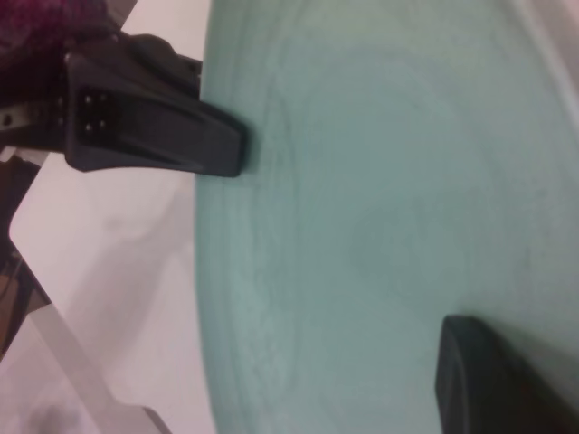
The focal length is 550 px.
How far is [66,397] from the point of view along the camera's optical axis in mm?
1240

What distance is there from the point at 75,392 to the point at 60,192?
67.5 cm

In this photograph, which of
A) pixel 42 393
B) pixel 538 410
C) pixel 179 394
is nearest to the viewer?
pixel 538 410

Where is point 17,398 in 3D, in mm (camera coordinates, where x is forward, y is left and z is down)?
(1358, 653, 433)

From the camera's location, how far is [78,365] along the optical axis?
1.259m

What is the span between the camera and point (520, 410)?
8.8 cm

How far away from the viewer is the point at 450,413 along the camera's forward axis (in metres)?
0.116

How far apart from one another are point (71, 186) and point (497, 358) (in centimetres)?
68.5

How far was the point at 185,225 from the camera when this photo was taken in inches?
20.78

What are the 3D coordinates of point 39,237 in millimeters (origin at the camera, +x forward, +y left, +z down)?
(712, 315, 20)

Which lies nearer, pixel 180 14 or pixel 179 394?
pixel 179 394

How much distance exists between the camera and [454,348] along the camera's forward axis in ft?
0.373

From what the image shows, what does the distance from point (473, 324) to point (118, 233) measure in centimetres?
52.5

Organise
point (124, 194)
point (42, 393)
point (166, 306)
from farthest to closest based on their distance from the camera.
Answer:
1. point (42, 393)
2. point (124, 194)
3. point (166, 306)

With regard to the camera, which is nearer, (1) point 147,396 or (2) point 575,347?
(2) point 575,347

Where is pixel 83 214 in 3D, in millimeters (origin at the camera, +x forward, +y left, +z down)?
(661, 240, -8)

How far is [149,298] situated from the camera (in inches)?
20.51

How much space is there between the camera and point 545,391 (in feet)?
0.381

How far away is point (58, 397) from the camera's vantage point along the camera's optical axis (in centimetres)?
126.0

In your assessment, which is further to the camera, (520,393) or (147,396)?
(147,396)

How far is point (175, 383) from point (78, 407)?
0.865 metres

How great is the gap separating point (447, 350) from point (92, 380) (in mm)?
1218

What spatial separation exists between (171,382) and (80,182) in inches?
13.32
